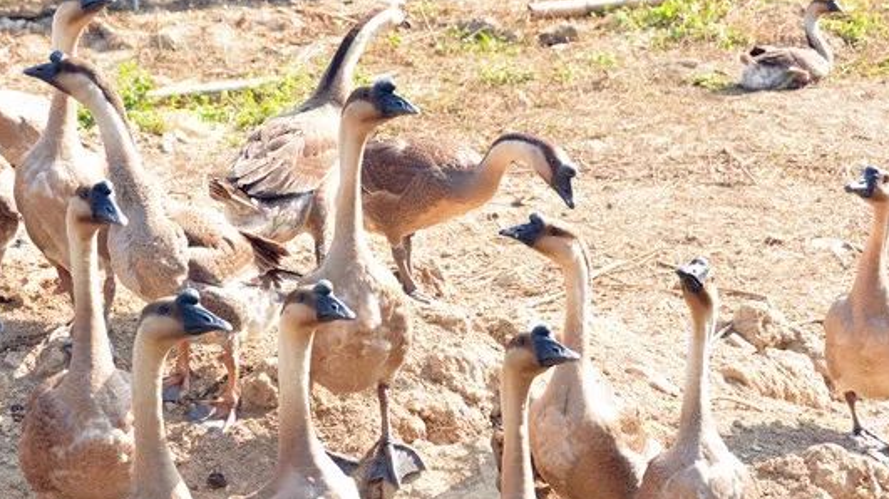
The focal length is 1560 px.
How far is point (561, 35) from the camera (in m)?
15.164
